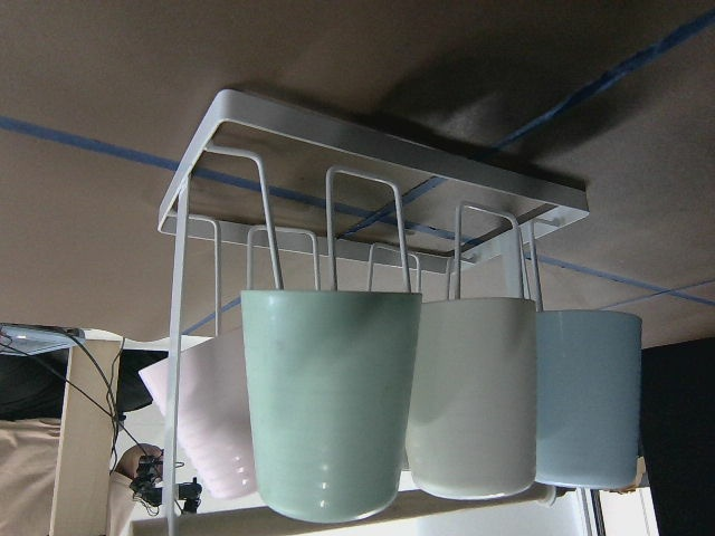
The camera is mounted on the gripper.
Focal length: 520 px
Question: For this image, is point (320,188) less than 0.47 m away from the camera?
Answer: Yes

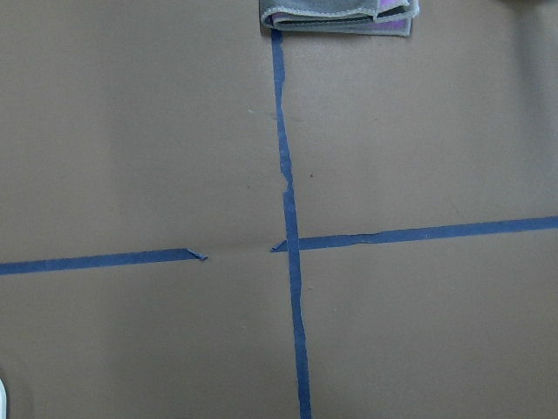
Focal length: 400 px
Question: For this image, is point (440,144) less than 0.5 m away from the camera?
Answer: Yes

